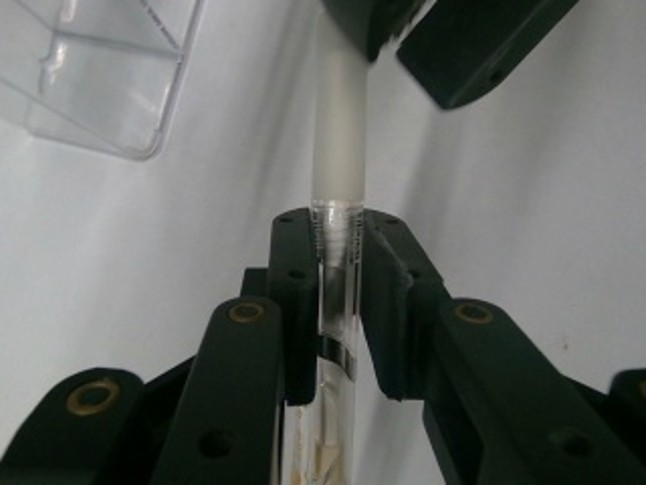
1. Depth estimate for pixel column 23, row 306, please. Use millimetres. Tell me briefly.
Around 163 millimeters.
2. Determine whether pixel column 192, row 130 is positioned at a distance of less than 370 millimeters from the camera. Write 1 for yes and 0 for no.
1
3. I'd like the distance from the camera to pixel column 114, row 253. Use millimetres. Tell me briefly.
Approximately 163 millimeters.
4. distance from pixel column 608, row 368 to pixel column 600, row 192, in millimetres? Tell me briefly.
60 millimeters
5. Give the depth of pixel column 546, row 312 relative to the camera. Use millimetres. Tell me briefly.
Maybe 153 millimeters.
